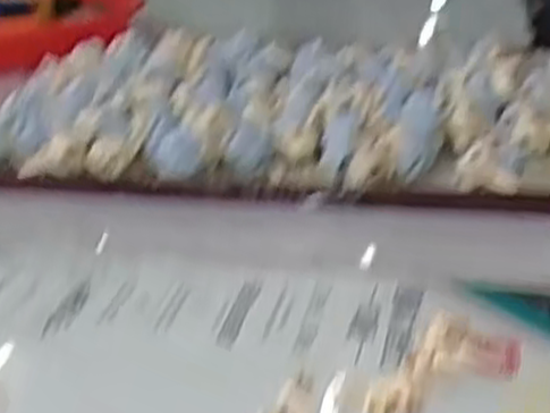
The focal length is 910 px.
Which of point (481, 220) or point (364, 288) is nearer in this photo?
point (364, 288)

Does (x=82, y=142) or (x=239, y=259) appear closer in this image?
(x=239, y=259)

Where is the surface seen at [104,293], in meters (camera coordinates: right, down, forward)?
(-0.065, 0.033, 0.347)

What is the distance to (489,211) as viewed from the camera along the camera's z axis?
15.24 inches

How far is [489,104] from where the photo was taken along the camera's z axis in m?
0.449

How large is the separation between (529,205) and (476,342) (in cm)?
10.8

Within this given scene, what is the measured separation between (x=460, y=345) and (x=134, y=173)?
181 millimetres

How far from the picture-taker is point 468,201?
1.264 feet

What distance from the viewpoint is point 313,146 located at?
432 millimetres

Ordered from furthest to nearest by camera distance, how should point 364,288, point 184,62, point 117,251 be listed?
point 184,62 > point 117,251 > point 364,288

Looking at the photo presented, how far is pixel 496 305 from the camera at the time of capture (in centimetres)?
32.3

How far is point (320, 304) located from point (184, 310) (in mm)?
50

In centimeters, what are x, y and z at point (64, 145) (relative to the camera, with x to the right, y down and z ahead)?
(-9.6, -2.8, 41.9)

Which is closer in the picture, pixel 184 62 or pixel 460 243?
pixel 460 243

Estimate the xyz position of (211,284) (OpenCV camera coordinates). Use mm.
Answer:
(-24, 30, 347)

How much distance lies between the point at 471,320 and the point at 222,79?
9.89 inches

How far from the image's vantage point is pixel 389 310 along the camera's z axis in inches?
12.71

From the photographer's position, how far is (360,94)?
0.459 meters

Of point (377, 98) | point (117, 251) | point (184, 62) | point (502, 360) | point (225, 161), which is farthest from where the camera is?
point (184, 62)

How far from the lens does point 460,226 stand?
389mm

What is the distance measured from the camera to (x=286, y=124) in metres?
0.448

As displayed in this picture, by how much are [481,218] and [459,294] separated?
0.063 m

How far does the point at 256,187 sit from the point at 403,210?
0.066m
